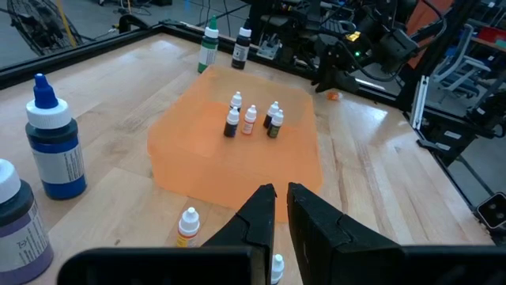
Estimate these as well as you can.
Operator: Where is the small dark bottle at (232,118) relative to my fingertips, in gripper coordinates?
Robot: left by 45 mm; down by 38 mm; forward by 277 mm
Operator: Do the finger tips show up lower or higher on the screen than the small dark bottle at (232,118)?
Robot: lower
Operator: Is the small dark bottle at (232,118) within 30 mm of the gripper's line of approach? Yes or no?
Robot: no
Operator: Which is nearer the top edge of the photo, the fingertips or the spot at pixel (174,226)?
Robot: the fingertips
